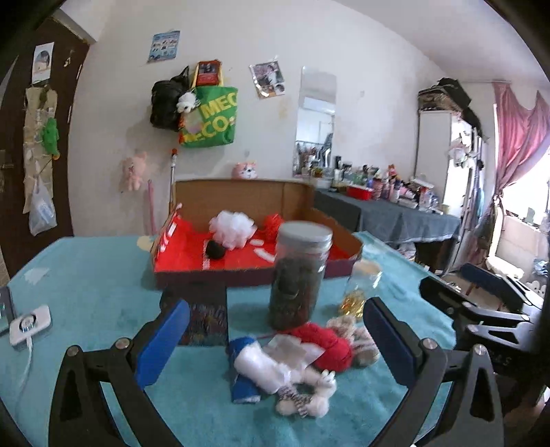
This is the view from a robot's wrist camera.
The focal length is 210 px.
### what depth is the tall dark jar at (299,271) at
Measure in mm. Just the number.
211

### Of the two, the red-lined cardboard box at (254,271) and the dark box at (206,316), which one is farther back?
red-lined cardboard box

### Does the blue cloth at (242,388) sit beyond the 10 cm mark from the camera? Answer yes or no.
yes

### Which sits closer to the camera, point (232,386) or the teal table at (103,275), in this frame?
point (232,386)

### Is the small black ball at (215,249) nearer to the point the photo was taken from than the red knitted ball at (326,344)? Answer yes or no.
no

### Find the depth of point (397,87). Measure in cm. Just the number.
137.7

